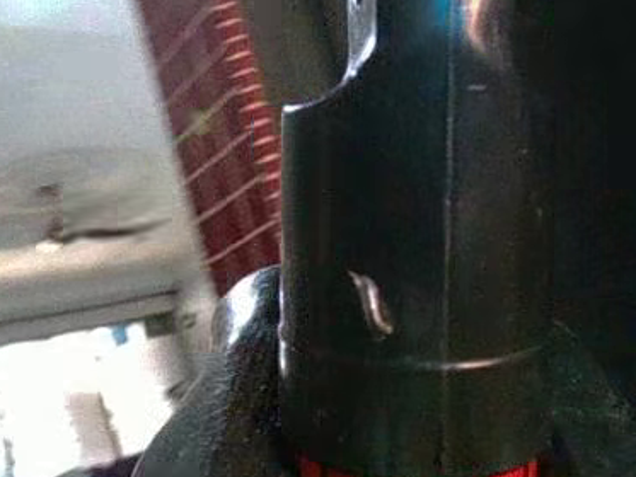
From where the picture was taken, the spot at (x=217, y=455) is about 60 millimeters away.
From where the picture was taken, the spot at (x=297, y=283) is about 60 millimeters away.
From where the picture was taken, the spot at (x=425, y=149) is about 56 millimeters away.
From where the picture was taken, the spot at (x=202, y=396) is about 67 millimeters away.
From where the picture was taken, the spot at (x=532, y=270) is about 59 millimeters away.
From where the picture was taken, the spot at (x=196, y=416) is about 64 millimeters away.
